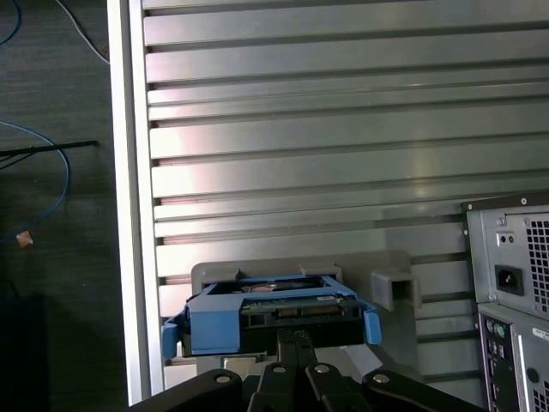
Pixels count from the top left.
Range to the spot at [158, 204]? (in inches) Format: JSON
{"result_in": 13.5}

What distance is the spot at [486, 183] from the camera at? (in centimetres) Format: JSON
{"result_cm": 34.9}

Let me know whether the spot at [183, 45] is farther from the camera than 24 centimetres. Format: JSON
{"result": true}

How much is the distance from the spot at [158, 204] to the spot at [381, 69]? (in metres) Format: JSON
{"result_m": 0.270}

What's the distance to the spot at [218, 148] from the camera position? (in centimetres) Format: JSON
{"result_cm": 34.4}

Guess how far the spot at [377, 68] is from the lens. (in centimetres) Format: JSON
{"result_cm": 35.2}

